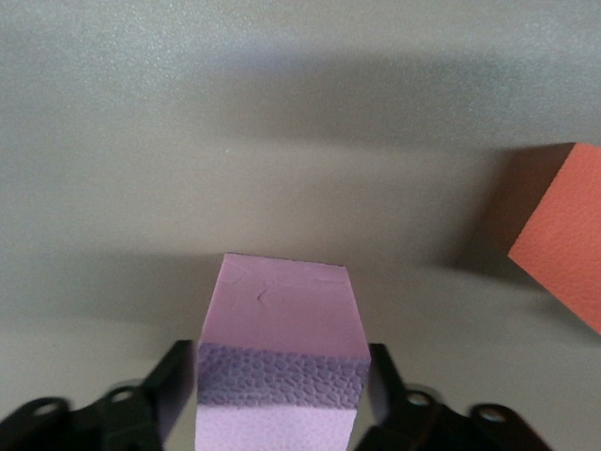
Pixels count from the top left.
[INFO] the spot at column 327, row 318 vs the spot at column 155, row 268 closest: the spot at column 327, row 318
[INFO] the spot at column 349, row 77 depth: 147 mm
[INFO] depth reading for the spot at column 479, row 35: 142 mm
